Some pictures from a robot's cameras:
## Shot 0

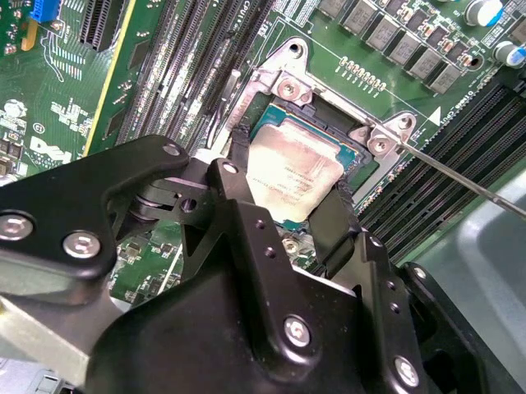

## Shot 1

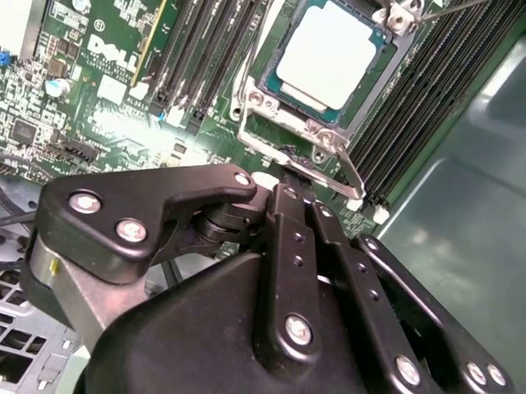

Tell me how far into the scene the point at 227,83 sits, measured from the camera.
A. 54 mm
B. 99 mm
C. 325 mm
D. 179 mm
D.
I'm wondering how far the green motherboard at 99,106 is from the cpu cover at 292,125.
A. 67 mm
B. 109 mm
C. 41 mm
B.
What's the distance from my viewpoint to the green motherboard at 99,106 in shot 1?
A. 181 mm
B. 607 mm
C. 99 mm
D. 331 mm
A.
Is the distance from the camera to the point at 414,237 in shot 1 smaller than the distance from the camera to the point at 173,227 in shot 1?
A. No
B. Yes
A.
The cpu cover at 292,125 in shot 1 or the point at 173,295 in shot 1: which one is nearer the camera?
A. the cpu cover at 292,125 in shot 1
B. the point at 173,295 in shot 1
B.
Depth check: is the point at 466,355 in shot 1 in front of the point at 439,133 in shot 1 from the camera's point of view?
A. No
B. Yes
B.
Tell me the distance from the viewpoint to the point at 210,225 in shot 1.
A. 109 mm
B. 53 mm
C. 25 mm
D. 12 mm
A.
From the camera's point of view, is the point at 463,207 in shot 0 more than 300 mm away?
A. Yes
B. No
B.
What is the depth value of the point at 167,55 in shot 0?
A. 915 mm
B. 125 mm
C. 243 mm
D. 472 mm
B.
